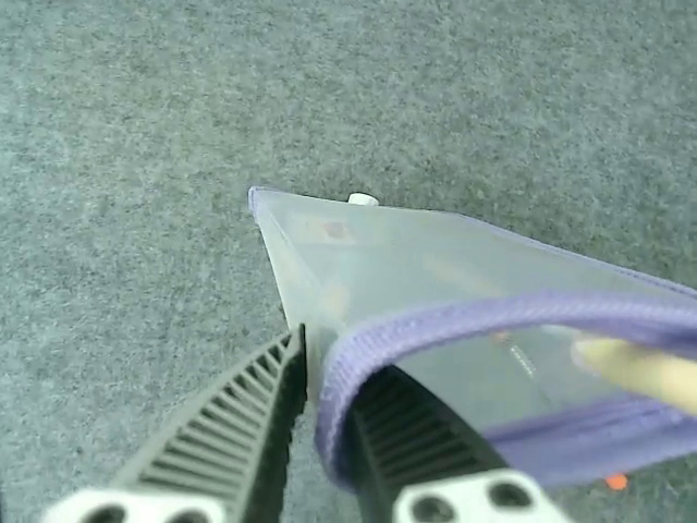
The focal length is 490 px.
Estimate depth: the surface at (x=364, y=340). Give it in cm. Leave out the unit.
10.3
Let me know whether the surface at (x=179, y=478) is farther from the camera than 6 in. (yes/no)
No.
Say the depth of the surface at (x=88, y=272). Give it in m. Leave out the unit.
0.299
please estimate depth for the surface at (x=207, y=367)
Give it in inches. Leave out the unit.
11.7
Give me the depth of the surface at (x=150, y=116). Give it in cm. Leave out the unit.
32.3
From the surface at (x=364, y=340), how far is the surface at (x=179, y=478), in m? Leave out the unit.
0.043
